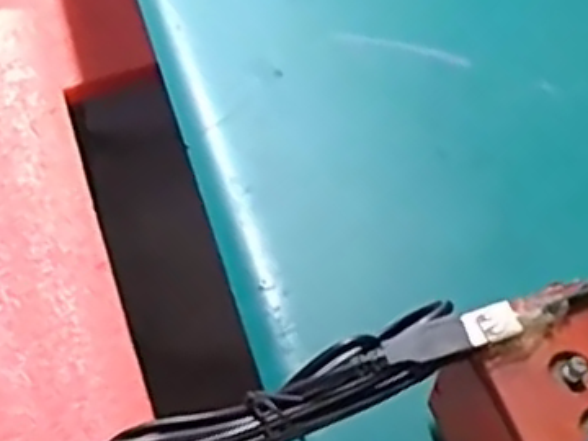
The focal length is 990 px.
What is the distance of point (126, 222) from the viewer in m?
1.360

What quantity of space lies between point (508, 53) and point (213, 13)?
0.168m

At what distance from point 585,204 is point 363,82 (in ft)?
0.432

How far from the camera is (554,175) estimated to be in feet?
1.670

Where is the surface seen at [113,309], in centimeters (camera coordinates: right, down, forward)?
(-10.4, 5.1, 57.1)

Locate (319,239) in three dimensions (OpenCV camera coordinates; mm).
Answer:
(12, 9, 467)

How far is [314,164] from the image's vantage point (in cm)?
49.3

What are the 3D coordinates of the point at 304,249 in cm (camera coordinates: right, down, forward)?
(0.5, 1.3, 46.2)

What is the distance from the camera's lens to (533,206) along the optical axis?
1.628ft

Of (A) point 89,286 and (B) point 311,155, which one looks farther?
(A) point 89,286

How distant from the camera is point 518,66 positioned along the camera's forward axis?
0.549 m

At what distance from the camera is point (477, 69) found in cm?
54.3

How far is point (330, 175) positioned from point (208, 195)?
6.1cm

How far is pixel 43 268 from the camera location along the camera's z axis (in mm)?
579

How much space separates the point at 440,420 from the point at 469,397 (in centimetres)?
1.5

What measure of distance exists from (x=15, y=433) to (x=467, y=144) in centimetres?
28.3

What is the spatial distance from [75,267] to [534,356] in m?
0.318

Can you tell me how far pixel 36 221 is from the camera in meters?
0.598

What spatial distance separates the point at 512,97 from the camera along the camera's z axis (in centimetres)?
53.4
